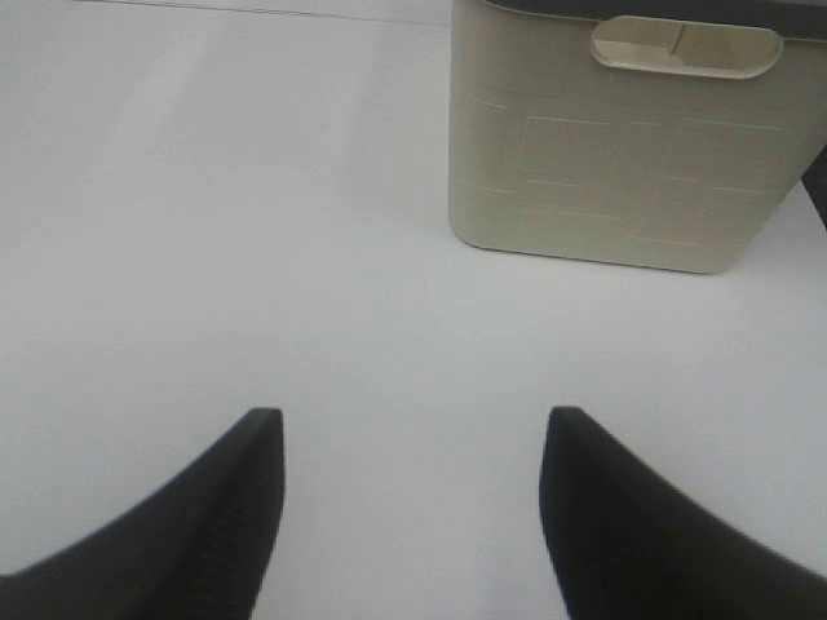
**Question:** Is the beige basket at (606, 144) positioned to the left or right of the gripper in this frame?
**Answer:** right

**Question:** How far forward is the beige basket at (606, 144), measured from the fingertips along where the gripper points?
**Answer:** 28.0 cm

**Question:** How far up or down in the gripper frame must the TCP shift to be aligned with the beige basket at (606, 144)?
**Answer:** up 1.6 cm

